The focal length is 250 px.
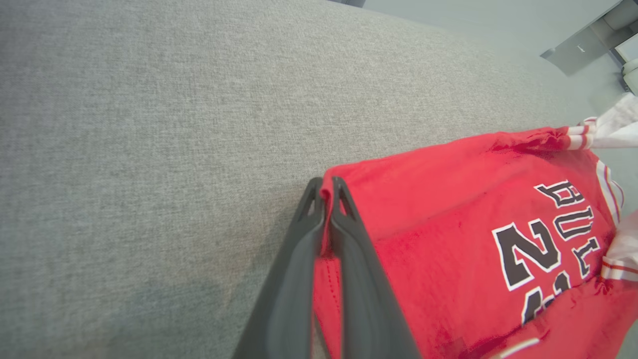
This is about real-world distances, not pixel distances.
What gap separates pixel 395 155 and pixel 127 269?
162mm

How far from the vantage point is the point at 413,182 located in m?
0.17

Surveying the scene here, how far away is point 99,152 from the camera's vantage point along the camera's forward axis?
0.11 meters

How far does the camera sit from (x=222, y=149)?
5.29 inches

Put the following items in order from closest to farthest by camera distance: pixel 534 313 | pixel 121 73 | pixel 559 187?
pixel 121 73, pixel 534 313, pixel 559 187

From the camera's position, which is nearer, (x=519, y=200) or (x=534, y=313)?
(x=534, y=313)

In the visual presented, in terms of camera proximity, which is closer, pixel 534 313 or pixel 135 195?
pixel 135 195

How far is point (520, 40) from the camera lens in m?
0.84

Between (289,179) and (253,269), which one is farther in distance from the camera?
(289,179)

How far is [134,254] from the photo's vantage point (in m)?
0.10

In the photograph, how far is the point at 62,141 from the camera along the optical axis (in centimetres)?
10.9

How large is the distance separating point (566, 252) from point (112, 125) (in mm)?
347

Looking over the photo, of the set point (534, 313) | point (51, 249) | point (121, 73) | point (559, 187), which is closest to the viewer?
point (51, 249)

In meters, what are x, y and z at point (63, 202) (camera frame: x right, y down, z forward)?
(-0.111, 0.013, 0.100)

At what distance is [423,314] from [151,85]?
0.669 ft

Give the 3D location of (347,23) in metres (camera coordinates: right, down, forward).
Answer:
(0.028, -0.148, 0.240)

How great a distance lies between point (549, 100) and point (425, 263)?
0.37 metres

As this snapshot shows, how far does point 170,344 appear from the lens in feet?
0.31

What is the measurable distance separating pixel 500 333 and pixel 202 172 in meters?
0.21

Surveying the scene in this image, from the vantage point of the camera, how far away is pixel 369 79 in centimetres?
20.5

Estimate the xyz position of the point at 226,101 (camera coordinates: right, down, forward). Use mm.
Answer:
(-56, -43, 148)

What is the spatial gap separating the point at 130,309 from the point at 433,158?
0.20 m

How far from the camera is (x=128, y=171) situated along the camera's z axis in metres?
0.11
